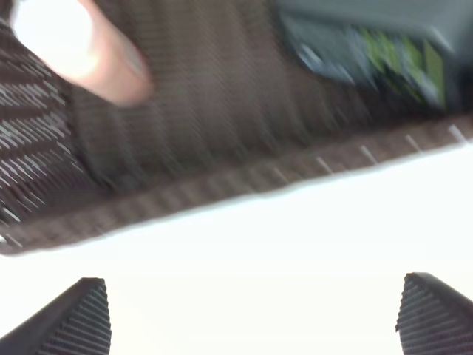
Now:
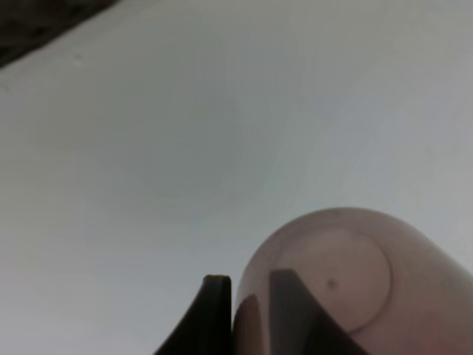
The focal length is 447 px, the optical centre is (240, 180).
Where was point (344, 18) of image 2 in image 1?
out of view
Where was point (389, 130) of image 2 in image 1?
out of view
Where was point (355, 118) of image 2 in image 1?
out of view
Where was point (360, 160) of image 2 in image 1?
out of view
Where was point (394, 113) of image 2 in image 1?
out of view
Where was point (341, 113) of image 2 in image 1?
out of view
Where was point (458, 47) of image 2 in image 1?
out of view
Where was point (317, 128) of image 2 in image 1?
out of view
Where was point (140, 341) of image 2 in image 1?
out of view
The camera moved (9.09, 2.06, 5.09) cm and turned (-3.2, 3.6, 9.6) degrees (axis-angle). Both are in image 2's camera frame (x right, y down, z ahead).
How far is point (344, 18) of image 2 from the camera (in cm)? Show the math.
In image 1: out of view, so can't triangulate
Depth ≈ 23.1 cm
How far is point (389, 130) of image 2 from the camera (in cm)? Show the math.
In image 1: out of view, so can't triangulate
Depth ≈ 24.1 cm
